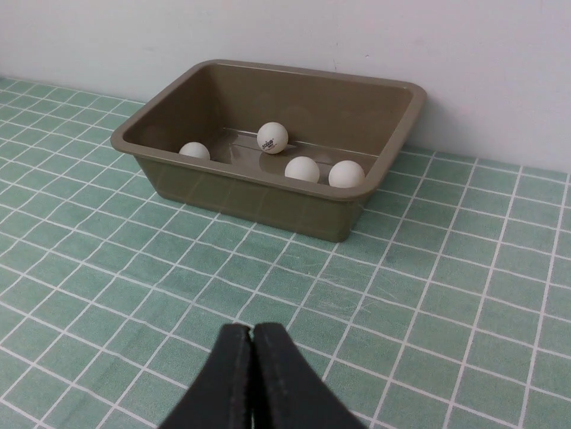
- If a lid made to fit the white table tennis ball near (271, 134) were put over the box near (348, 115), would it be too small?
- yes
- If an opening were sized for the white table tennis ball but the box near (348, 115) needed to pass through, would it be too wide or too narrow?
- too narrow
